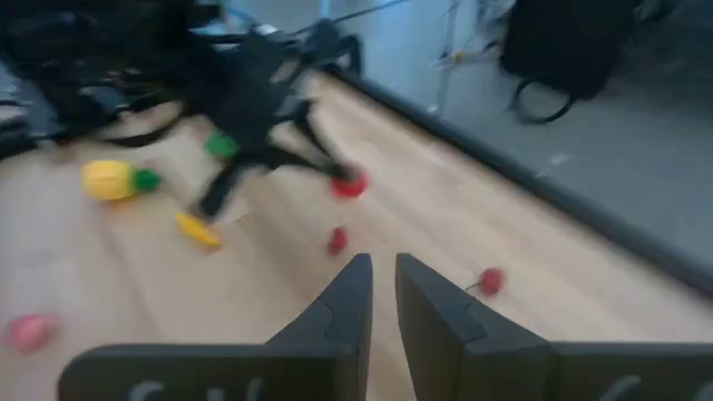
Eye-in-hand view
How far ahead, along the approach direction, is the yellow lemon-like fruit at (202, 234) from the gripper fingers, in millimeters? About 242 millimeters.
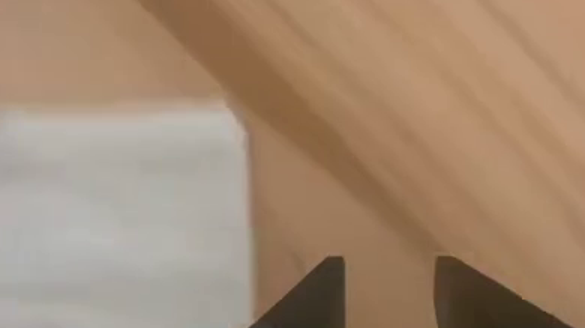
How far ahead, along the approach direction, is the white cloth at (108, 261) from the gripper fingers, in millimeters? About 88 millimeters.
